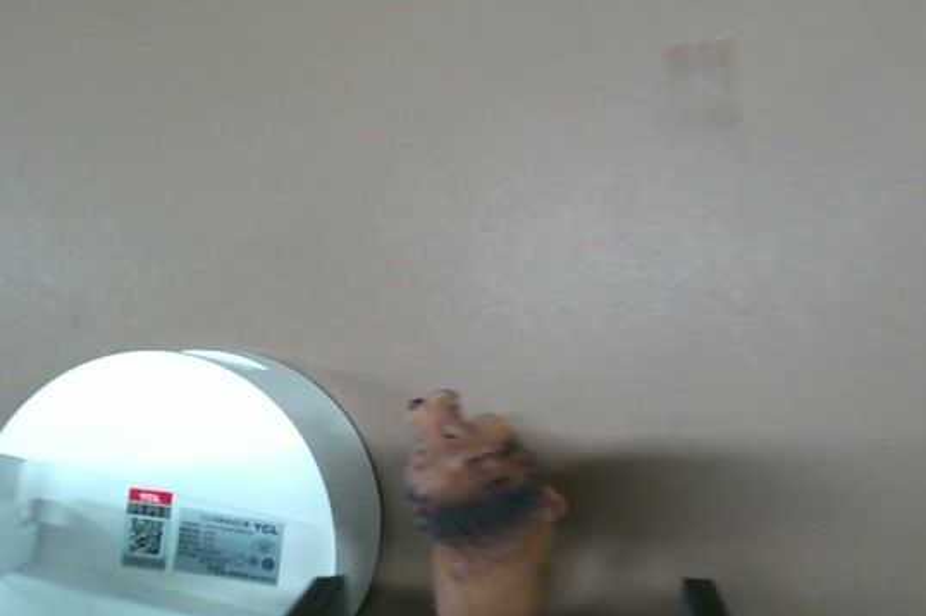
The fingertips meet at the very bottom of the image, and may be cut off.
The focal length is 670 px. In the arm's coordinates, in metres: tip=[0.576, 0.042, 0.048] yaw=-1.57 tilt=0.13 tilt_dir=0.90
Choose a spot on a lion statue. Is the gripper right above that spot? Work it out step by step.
Lion statue: at (486, 558)
Where the gripper would land: (521, 586)
Offset right in the picture ≈ -0.007 m
Offset up in the picture ≈ 0.010 m
Picture right, in the arm's axes = (cos(yaw), sin(yaw)) = (cos(-1.57), sin(-1.57)) = (0.001, -1.000)
Picture up, in the arm's axes = (-sin(yaw), cos(yaw)) = (1.000, 0.001)
Move = offset right × picture right + offset up × picture up = -0.007 × (0.001, -1.000) + 0.010 × (1.000, 0.001) = (0.010, 0.007) m
Goal = tip + move = (0.576, 0.042) + (0.010, 0.007) = (0.586, 0.049) m
Distance to move = √(0.010² + 0.007²) = 0.012 m
Lined up (within 0.02 m)? 0.012 < 0.02, so yes
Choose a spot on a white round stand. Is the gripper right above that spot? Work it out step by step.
White round stand: at (174, 513)
Where the gripper would land: (521, 586)
Offset right in the picture ≈ -0.113 m
Offset up in the picture ≈ 0.013 m
Picture right, in the arm's axes = (cos(yaw), sin(yaw)) = (cos(-1.57), sin(-1.57)) = (0.001, -1.000)
Picture up, in the arm's axes = (-sin(yaw), cos(yaw)) = (1.000, 0.001)
Move = offset right × picture right + offset up × picture up = -0.113 × (0.001, -1.000) + 0.013 × (1.000, 0.001) = (0.013, 0.113) m
Goal = tip + move = (0.576, 0.042) + (0.013, 0.113) = (0.589, 0.155) m
Distance to move = √(0.013² + 0.113²) = 0.114 m
Lined up (within 0.02 m)? 0.114 ≥ 0.02, so no
